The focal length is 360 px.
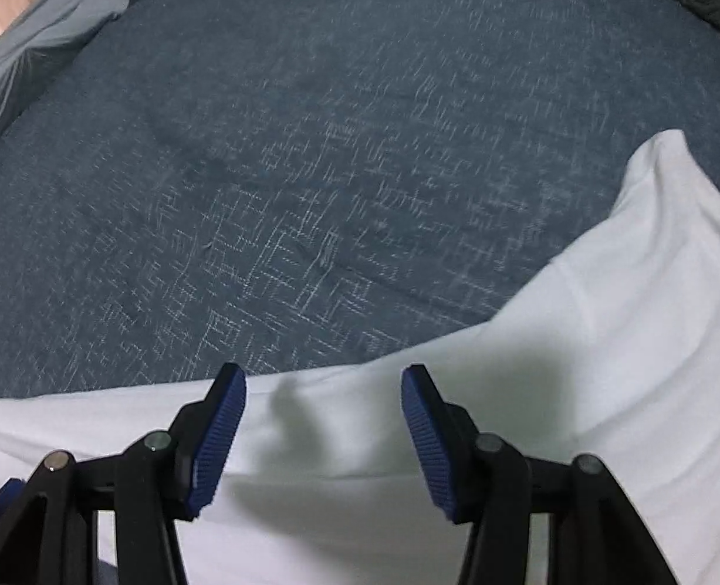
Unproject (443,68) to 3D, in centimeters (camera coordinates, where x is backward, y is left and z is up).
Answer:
(-22.7, -6.7, 16.6)

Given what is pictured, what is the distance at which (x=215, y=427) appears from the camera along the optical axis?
8.8 centimetres

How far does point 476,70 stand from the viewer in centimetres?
22.2

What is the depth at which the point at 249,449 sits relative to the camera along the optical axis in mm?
153

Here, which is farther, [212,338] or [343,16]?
[343,16]

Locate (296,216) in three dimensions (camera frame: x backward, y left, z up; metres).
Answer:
(-0.202, 0.037, 0.044)

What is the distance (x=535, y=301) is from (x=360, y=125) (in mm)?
153

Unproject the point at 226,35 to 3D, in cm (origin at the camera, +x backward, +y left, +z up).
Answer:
(-29.4, 13.7, 27.8)

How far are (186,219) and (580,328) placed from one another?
23.8cm

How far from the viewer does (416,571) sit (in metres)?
0.126

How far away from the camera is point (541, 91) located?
20.8 centimetres

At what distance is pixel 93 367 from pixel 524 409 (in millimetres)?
255

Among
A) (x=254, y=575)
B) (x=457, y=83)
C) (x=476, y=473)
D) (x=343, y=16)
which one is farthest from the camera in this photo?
(x=343, y=16)

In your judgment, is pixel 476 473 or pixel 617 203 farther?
pixel 617 203

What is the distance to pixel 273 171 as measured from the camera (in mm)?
216

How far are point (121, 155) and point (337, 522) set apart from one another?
326 mm

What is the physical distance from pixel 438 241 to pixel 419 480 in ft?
0.385

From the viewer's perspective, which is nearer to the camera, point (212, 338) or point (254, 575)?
point (254, 575)

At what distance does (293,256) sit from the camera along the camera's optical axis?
19.3 centimetres

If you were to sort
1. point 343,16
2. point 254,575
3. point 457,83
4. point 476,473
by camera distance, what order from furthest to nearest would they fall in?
point 343,16 > point 457,83 > point 254,575 > point 476,473

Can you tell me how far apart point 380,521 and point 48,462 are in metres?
0.130

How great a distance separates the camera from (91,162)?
26.0 cm

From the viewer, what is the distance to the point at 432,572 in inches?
4.92
